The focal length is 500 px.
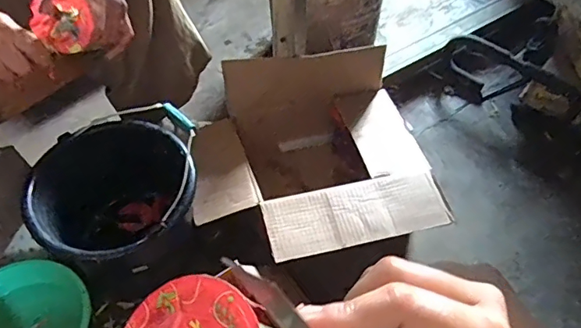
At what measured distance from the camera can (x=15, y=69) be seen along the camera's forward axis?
0.617 meters

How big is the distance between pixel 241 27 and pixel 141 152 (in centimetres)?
65.7

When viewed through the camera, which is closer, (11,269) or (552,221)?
(11,269)

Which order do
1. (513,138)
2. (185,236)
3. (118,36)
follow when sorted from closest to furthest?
(118,36) → (185,236) → (513,138)

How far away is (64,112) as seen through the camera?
4.074 ft

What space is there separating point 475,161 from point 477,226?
163 mm

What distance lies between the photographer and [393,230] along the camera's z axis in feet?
2.791

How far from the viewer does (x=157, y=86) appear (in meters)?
0.931

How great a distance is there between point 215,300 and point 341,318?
5.4 cm

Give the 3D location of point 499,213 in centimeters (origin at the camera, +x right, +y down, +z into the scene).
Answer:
(43.5, 10.4, 102.4)

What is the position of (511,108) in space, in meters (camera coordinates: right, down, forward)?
(0.532, -0.130, 1.199)

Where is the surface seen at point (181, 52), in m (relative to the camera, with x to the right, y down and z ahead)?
(-0.198, -0.202, 0.933)

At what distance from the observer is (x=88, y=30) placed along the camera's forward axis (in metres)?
0.621

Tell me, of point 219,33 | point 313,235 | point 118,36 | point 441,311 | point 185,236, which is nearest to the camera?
point 441,311

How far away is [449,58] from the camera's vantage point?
123.9 cm

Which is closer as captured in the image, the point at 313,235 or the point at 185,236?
the point at 313,235

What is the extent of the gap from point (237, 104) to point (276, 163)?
0.148 meters

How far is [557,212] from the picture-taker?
3.354 ft

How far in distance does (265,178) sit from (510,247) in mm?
510

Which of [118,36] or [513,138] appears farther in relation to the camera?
[513,138]

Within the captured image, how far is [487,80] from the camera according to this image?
4.003ft

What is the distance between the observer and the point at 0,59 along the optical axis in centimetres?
60.5

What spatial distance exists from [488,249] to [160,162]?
2.199ft
